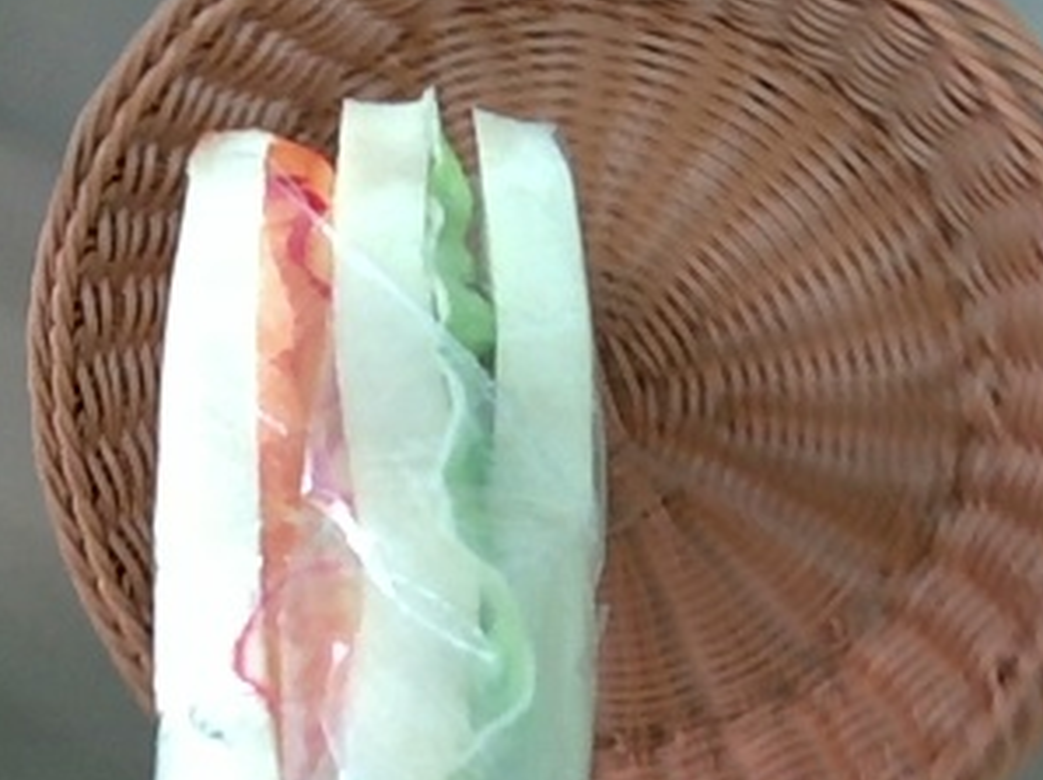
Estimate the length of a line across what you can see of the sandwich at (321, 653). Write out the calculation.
True size: about 4.4 cm
Opposite edges: (154, 652), (595, 657)
Apparent size = sqrt((595 - 154)^2 + (657 - 652)^2) = 441 px
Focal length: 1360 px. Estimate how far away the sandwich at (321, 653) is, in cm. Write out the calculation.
Depth = focal length * true size / apparent size = 1360 * 4.4 / 441 = 13.6 cm
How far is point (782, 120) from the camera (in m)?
0.367
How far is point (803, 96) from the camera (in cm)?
36.5
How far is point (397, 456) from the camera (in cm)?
14.0
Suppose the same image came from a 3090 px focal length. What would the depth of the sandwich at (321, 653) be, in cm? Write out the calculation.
Depth = focal length * true size / apparent size = 3090 * 4.4 / 441 = 30.8 cm
